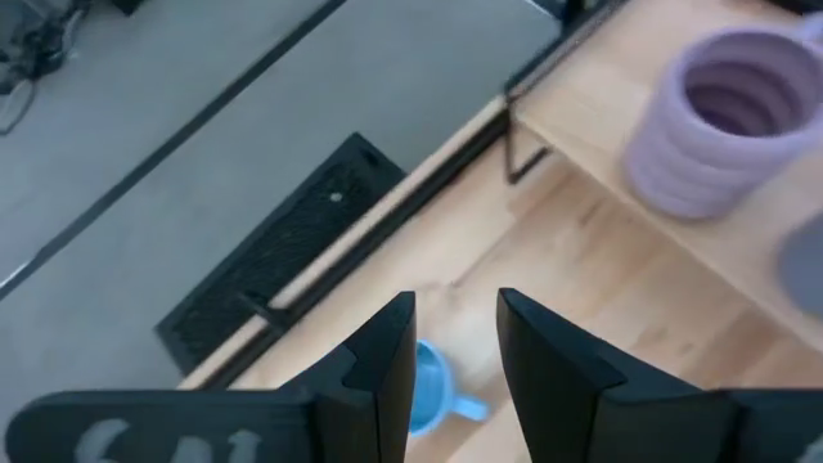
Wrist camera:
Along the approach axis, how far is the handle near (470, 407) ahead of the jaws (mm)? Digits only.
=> 195
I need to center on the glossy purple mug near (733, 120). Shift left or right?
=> right
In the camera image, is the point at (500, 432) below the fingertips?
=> yes
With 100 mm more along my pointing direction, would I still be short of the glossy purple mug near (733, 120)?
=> yes
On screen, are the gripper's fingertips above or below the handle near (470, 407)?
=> above
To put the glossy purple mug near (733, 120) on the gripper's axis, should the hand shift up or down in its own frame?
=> up
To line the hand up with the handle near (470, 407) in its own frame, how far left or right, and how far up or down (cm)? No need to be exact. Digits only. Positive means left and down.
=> [-4, 21]
